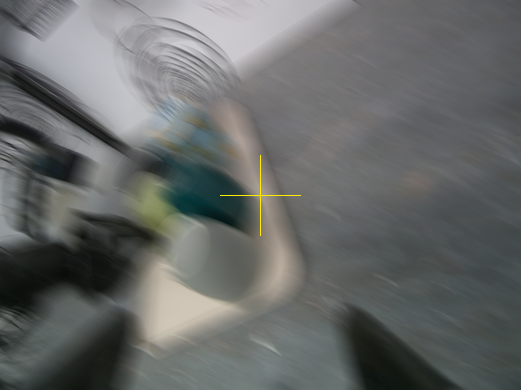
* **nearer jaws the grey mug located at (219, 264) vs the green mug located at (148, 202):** grey mug
